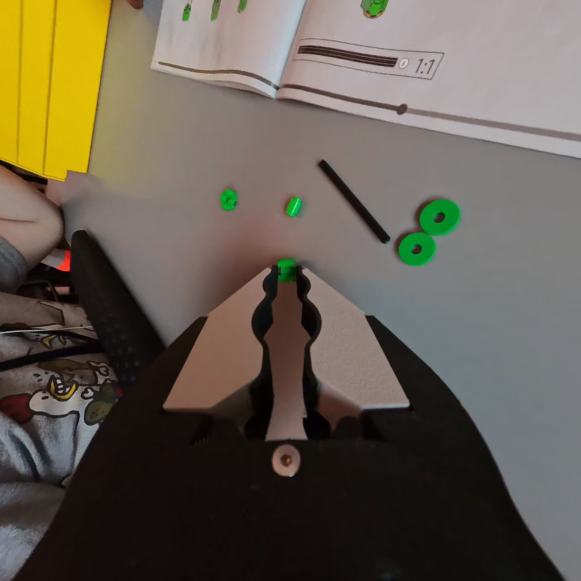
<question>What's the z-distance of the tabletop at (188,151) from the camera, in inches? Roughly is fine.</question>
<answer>9</answer>
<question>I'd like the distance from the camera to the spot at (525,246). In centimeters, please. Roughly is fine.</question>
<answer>10</answer>
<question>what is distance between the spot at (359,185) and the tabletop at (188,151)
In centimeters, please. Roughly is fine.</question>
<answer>18</answer>
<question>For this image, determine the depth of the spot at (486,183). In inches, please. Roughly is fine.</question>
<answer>4</answer>
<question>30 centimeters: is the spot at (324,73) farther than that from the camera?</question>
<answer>No</answer>
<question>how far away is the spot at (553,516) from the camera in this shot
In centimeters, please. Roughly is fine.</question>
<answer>10</answer>
